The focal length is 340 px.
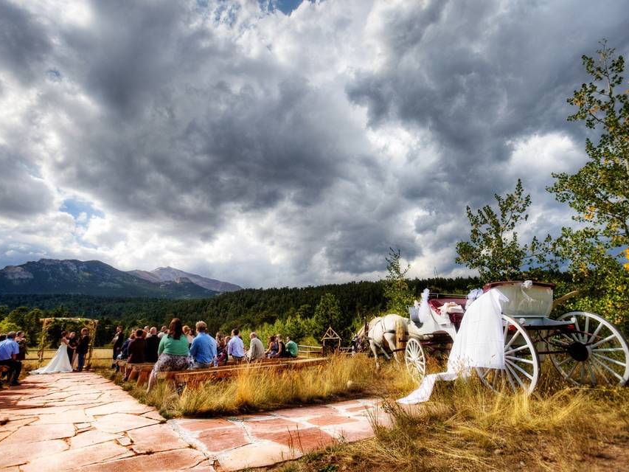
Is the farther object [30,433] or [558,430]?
[30,433]

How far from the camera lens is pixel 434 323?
6.83m

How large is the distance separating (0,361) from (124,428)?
736 cm

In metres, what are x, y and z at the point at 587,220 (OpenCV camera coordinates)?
(7.30, -0.42, 9.39)

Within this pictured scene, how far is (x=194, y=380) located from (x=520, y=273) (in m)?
11.1

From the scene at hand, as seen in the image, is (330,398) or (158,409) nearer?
(158,409)

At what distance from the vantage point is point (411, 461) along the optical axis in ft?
8.68

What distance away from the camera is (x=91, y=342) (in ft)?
47.0

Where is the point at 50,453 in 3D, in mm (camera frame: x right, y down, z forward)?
(-2546, 2095, 3174)

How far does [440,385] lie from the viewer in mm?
5078

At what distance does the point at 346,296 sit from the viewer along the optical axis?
6990 cm

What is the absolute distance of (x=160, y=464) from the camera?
2.87 metres

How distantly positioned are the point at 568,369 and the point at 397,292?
12.6 metres

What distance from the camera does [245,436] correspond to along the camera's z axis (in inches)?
144

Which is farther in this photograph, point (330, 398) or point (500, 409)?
point (330, 398)

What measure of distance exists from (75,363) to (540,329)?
1696 cm

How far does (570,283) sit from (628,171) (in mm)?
3194

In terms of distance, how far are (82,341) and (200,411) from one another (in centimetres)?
1231

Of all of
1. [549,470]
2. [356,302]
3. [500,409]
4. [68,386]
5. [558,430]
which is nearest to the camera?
[549,470]

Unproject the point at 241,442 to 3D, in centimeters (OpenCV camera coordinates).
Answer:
(-75, 211, 345)

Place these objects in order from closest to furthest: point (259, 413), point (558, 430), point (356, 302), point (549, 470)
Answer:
point (549, 470), point (558, 430), point (259, 413), point (356, 302)

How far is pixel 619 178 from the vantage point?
8817 millimetres

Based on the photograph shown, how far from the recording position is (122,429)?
3995 millimetres
